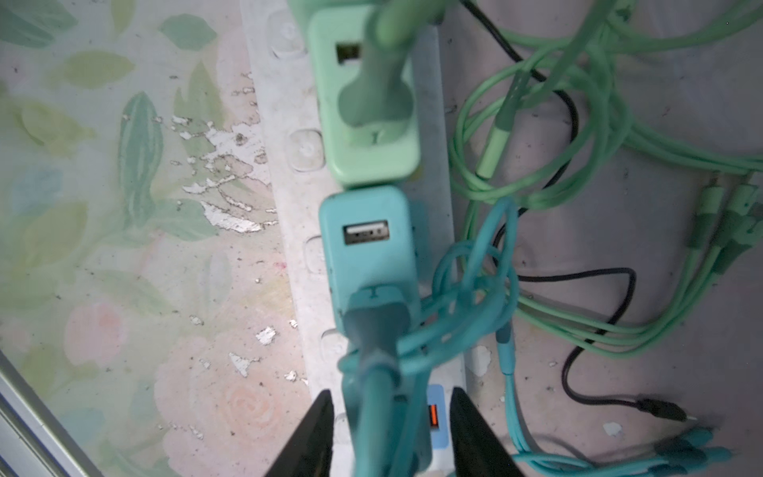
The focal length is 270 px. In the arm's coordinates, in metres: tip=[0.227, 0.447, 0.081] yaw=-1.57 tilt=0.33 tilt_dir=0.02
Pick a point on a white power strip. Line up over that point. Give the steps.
White power strip: at (289, 173)
Spot straight below the gripper: (385, 323)
Gap right in the picture ≈ -0.038 m
Gap up in the picture ≈ 0.076 m
Picture right, in the arm's axes = (cos(yaw), sin(yaw)) = (cos(-1.57), sin(-1.57)) = (0.001, -1.000)
Picture up, in the arm's axes = (-sin(yaw), cos(yaw)) = (1.000, 0.001)
Move = gap right · picture right + gap up · picture up = -0.038 · (0.001, -1.000) + 0.076 · (1.000, 0.001) = (0.076, 0.038) m
Target = tip + move = (0.227, 0.447) + (0.076, 0.038) = (0.303, 0.485) m
Length of the move = √(0.076² + 0.038²) = 0.085 m
Already lined up (within 0.02 m)? 0.085 ≥ 0.02, so no
